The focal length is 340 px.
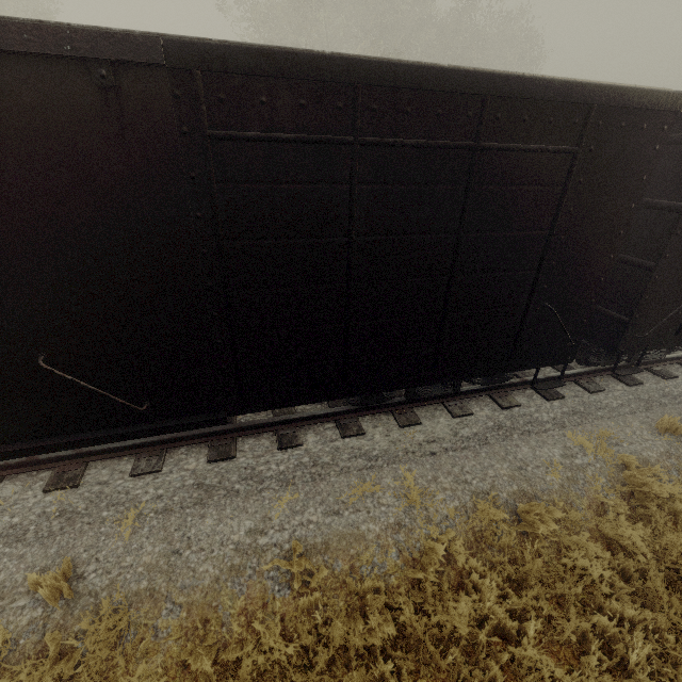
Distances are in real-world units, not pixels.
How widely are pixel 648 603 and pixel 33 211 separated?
24.8 feet

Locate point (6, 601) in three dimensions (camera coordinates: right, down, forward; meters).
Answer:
(-3.54, 2.76, 3.62)

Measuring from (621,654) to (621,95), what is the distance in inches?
235

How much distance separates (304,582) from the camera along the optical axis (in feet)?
13.3

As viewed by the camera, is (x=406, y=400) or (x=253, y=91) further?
(x=406, y=400)

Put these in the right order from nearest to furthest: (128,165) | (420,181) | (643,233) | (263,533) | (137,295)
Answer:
(128,165), (137,295), (420,181), (263,533), (643,233)

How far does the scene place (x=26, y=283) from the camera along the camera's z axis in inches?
119

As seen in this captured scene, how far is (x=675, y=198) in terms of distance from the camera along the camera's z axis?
4.91 metres

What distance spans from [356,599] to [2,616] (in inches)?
147

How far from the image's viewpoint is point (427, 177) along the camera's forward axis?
3.57 meters

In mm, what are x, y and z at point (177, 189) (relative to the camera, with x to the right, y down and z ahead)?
(-1433, -1331, 2988)

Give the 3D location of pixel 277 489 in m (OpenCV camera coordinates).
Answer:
(-0.91, 2.13, 4.89)

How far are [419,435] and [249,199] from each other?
174 inches

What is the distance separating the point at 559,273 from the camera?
4695mm

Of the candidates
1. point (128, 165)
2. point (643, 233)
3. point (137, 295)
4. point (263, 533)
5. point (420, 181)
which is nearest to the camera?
point (128, 165)

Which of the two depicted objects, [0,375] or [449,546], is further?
[449,546]

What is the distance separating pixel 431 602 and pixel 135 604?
3278 mm

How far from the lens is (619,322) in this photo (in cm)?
579

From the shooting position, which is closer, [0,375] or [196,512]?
[0,375]

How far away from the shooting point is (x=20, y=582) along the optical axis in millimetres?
3771

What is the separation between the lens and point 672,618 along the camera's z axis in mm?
3729

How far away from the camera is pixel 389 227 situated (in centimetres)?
371

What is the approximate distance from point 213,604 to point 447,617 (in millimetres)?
2580
